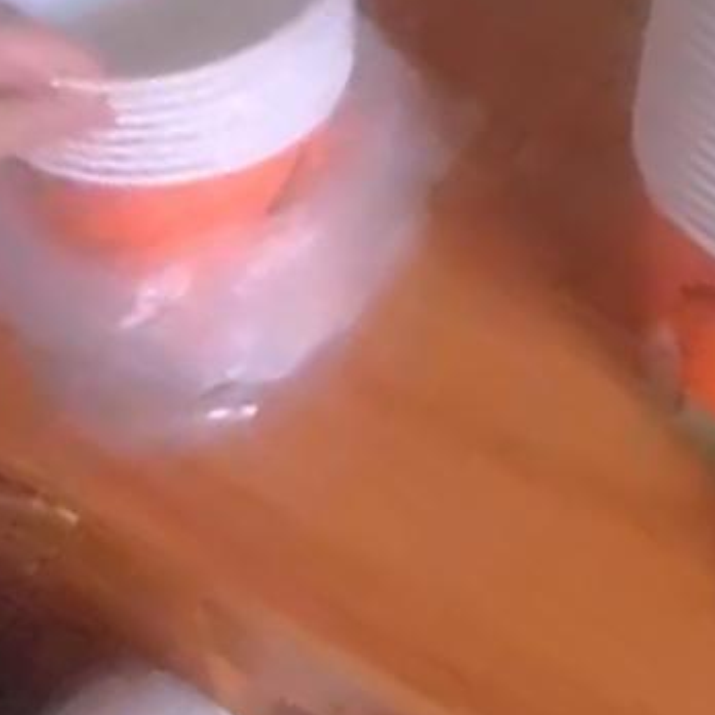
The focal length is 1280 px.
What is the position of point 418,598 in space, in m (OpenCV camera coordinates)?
(0.029, 0.115, 0.602)

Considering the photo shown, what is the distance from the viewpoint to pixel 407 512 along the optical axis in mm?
604

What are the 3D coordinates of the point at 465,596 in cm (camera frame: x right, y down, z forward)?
(5.1, 11.3, 59.3)

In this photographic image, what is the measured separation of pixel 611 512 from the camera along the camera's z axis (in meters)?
0.58

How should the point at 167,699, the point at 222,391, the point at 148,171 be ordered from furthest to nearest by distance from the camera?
1. the point at 167,699
2. the point at 222,391
3. the point at 148,171

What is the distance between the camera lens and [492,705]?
58.5 cm

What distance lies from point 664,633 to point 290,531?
0.592 feet

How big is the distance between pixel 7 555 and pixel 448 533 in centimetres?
32.0

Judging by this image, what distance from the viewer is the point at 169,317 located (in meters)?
0.57

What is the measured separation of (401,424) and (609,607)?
0.13 meters

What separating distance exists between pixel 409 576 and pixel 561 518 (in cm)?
7.8

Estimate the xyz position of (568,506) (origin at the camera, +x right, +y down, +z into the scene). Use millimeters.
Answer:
(97, 69, 583)

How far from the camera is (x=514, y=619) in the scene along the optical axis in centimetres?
58.4

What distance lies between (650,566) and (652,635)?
0.101ft

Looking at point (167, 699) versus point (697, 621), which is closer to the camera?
point (697, 621)

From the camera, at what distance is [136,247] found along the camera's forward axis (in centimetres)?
55.9

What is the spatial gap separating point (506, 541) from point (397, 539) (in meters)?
0.05

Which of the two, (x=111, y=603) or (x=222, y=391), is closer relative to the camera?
(x=222, y=391)

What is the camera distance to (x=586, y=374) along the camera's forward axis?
1.928ft

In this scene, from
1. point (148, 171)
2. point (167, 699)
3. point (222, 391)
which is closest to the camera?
point (148, 171)

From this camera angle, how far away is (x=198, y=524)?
2.060 ft

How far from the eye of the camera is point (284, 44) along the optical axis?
510 millimetres
